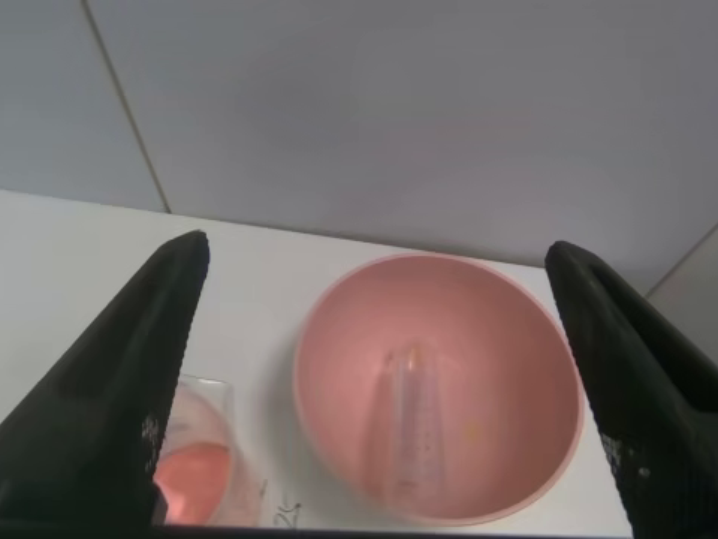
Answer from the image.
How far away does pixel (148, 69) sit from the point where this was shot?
29.0 cm
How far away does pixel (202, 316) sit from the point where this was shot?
34.8 cm
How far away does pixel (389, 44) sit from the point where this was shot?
25.7 cm
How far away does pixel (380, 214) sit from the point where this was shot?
36.8 cm
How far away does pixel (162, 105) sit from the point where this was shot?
31.1 cm
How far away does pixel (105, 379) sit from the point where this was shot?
7.3 cm
